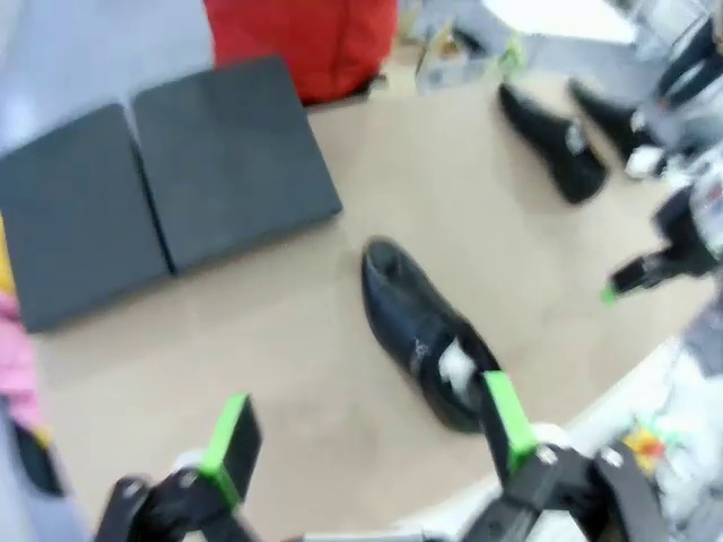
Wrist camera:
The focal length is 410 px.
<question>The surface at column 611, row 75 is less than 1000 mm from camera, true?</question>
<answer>No</answer>
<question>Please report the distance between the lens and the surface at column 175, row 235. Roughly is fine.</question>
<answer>Approx. 437 mm</answer>
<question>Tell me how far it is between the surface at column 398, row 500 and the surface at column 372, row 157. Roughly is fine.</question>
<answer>Approx. 478 mm</answer>
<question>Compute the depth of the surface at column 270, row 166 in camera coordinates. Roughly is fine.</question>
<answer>Approx. 477 mm</answer>
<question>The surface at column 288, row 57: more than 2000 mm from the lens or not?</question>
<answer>No</answer>
